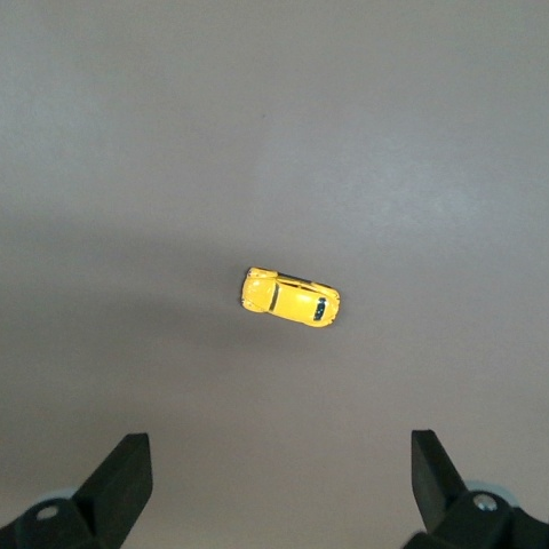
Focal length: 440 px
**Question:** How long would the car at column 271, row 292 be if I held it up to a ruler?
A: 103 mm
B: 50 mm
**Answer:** A

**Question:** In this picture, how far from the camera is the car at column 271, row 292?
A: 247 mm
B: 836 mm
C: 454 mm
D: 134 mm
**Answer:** C

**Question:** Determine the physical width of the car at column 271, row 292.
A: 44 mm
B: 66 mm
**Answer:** A

